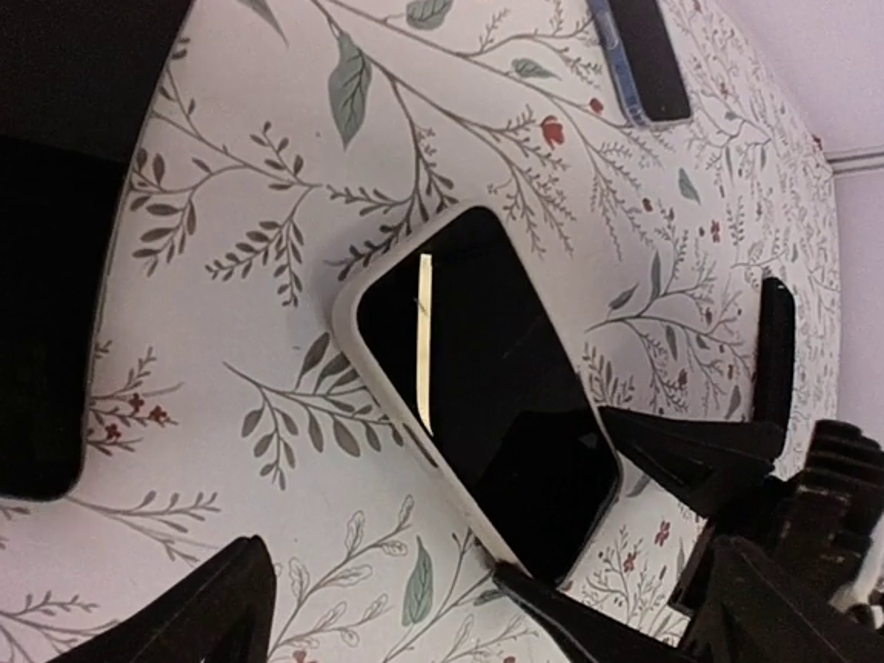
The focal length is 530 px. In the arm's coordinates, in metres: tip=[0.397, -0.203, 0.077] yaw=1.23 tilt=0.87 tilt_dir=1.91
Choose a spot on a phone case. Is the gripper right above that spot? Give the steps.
Phone case: at (354, 346)
Where the gripper would land: (325, 490)
Offset right in the picture ≈ 0.005 m
Offset up in the picture ≈ 0.044 m
Picture right, in the arm's axes = (cos(yaw), sin(yaw)) = (cos(1.23), sin(1.23)) = (0.334, 0.942)
Picture up, in the arm's axes = (-sin(yaw), cos(yaw)) = (-0.942, 0.334)
Move = offset right · picture right + offset up · picture up = 0.005 · (0.334, 0.942) + 0.044 · (-0.942, 0.334) = (-0.040, 0.019) m
New position = tip + move = (0.397, -0.203) + (-0.040, 0.019) = (0.357, -0.184) m
Length of the move = √((-0.040)² + 0.019²) = 0.044 m
Lined up (within 0.02 m)? 0.044 ≥ 0.02, so no
